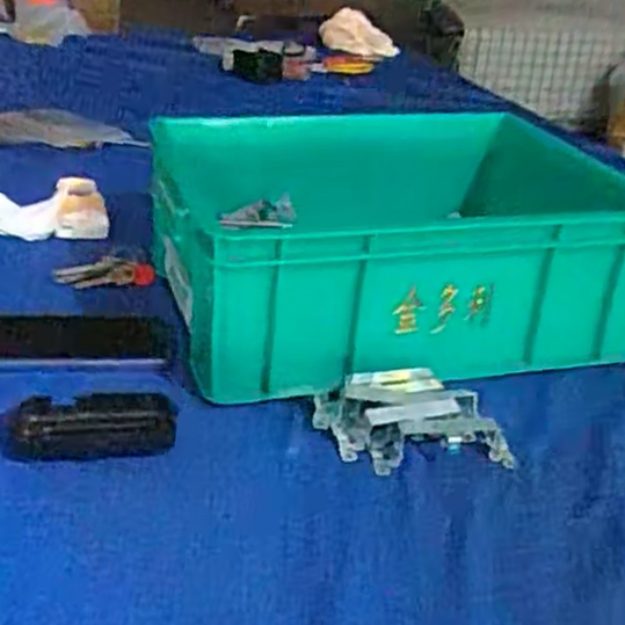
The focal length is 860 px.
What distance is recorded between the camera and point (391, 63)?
5.677 feet

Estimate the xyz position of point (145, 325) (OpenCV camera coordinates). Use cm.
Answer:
(-14.3, 1.1, 73.9)

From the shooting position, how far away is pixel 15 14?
1945 mm

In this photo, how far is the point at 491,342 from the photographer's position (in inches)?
28.58

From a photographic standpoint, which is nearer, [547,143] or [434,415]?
[434,415]

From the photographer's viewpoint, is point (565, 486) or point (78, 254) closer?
point (565, 486)

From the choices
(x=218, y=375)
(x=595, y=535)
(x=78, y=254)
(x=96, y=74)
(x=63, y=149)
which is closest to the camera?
(x=595, y=535)

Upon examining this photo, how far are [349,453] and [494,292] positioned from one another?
0.180m

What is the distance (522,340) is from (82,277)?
41.6 centimetres

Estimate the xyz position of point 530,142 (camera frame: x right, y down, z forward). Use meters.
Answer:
(0.232, -0.181, 0.922)

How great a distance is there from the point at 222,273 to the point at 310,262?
2.55 inches

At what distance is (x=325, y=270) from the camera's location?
63.8 centimetres

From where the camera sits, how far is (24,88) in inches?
71.67

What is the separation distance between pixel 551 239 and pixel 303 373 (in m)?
0.222

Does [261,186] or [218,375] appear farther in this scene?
[261,186]

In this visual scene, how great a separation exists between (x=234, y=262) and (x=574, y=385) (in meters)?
0.311

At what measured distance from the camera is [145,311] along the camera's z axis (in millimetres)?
782

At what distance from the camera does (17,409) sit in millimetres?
627

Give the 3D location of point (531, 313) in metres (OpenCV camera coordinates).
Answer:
(0.179, 0.000, 0.720)

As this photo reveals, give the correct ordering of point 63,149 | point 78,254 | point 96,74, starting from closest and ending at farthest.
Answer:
1. point 78,254
2. point 63,149
3. point 96,74

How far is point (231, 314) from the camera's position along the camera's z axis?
0.661 meters

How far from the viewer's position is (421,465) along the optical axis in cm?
62.5

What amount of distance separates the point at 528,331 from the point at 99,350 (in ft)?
1.168
